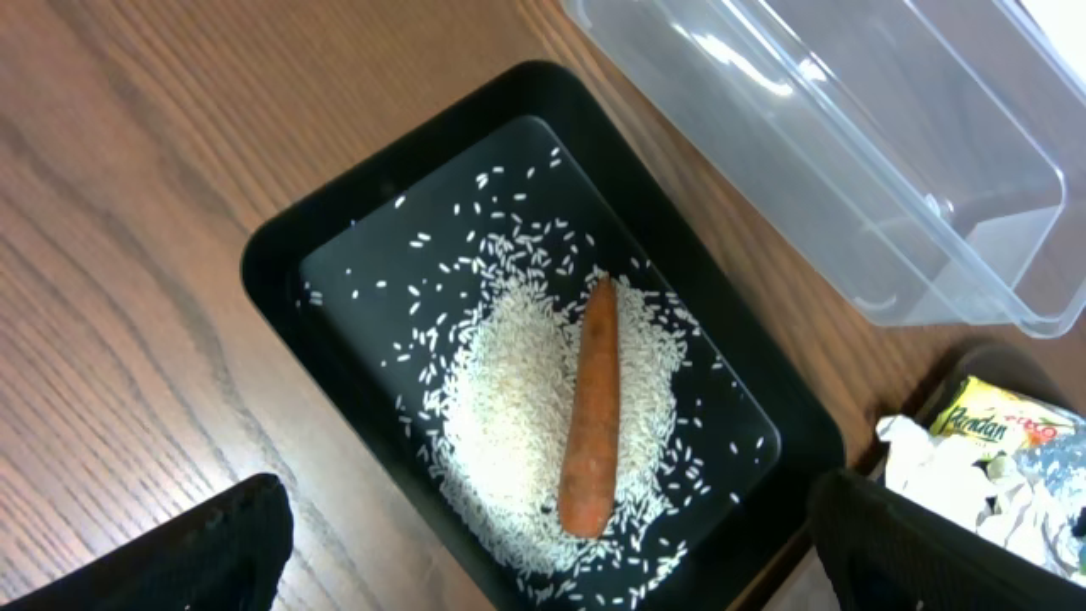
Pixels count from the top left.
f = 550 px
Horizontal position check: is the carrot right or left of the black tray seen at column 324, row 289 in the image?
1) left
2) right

2

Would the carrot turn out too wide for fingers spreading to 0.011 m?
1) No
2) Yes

2

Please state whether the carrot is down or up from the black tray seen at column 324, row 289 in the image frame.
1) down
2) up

1

